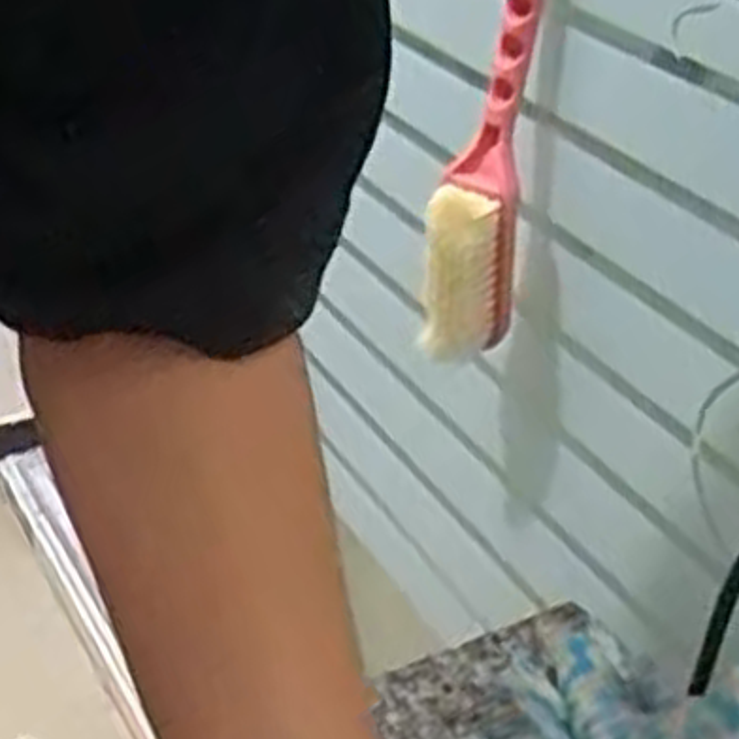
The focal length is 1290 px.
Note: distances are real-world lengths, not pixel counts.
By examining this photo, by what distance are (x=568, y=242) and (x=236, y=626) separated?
26.8cm

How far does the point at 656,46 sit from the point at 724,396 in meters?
0.12

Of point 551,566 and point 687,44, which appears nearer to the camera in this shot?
point 687,44

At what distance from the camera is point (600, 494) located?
53.6cm

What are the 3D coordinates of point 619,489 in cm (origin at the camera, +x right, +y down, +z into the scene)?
(10.1, 4.9, 52.4)

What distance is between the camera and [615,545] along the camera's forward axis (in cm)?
53.6

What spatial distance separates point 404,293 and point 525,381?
9.3 cm

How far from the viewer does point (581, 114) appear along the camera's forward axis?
48.9 cm

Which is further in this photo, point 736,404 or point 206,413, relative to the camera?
point 736,404

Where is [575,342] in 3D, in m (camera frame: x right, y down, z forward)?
(0.084, -0.011, 0.528)

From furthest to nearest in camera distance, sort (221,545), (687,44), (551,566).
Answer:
1. (551,566)
2. (687,44)
3. (221,545)

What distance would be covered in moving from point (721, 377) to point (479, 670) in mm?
134

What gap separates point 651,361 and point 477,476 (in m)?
0.15

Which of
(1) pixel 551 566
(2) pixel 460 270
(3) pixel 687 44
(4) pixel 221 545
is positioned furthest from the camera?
(1) pixel 551 566

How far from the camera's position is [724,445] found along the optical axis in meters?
0.46

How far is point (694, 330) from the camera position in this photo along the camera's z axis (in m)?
0.46

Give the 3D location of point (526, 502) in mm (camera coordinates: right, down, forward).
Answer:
(72, 61, 587)

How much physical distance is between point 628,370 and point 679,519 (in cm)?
6.0

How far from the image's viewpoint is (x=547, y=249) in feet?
1.74

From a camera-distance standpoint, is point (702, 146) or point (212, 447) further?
point (702, 146)

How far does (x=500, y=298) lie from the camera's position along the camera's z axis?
52.8 cm

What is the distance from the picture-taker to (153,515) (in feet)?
1.03

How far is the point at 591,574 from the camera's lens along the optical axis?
1.819ft
